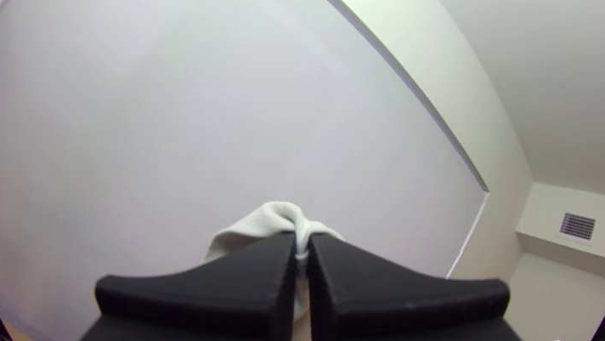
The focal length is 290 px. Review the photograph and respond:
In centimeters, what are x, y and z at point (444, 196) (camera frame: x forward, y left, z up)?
(101.2, -53.6, -10.3)

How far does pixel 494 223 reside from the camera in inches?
48.47

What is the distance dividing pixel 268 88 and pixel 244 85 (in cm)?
6.1

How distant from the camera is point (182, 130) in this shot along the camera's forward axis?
628mm

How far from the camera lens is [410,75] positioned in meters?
0.872

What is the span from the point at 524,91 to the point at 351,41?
35.58 inches

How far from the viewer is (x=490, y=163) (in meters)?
1.154

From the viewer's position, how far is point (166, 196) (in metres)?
0.631

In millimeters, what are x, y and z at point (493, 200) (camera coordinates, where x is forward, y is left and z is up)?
(1201, -924, -152)

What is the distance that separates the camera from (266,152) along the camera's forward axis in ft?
2.348

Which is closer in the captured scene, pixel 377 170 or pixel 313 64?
pixel 313 64

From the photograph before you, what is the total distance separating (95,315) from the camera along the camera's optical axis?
0.569 m

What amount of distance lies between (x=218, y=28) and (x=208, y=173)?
354mm

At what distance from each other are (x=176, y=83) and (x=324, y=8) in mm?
456

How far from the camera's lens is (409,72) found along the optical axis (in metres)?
0.877

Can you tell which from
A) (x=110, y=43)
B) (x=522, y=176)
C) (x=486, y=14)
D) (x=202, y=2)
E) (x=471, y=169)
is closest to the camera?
(x=110, y=43)

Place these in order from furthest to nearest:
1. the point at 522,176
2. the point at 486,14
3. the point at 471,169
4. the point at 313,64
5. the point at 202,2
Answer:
the point at 522,176
the point at 471,169
the point at 486,14
the point at 313,64
the point at 202,2

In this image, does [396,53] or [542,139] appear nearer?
[396,53]

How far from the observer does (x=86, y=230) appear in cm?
55.3

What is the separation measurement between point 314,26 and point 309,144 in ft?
1.066

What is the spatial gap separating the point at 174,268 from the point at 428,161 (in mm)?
858

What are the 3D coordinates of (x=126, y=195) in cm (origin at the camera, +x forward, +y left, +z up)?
(58.9, 40.7, -6.0)
